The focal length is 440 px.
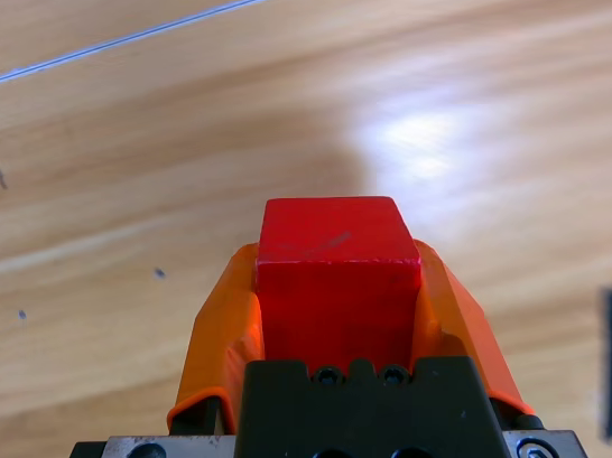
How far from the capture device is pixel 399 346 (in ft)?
0.38

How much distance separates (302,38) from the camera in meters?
0.15

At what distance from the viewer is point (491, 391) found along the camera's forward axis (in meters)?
0.08

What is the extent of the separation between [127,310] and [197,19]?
0.409 feet

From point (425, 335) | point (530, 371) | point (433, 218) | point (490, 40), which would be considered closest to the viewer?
point (425, 335)

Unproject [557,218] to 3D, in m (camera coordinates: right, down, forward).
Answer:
(0.106, -0.004, 0.185)

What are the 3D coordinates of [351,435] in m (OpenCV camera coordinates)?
(0.007, 0.031, 0.067)

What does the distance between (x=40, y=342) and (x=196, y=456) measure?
0.16 metres

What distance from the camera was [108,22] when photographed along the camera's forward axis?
5.87 inches

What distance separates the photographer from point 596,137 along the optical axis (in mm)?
171

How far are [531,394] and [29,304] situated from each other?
0.805 feet

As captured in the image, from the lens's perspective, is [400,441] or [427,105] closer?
[400,441]

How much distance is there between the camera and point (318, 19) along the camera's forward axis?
15.1 centimetres

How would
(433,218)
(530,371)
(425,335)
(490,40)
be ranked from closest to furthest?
(425,335) → (490,40) → (433,218) → (530,371)

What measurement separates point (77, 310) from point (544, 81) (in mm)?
212

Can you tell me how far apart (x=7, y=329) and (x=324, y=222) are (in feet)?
0.55

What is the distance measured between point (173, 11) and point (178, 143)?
0.149 feet

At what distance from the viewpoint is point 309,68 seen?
0.16 m

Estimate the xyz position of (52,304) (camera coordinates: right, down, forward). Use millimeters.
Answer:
(-112, 33, 192)

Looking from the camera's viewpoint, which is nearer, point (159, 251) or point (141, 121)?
point (141, 121)

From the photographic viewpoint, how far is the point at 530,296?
200 millimetres

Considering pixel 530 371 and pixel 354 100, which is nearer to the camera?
pixel 354 100

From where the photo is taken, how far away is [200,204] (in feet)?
0.58
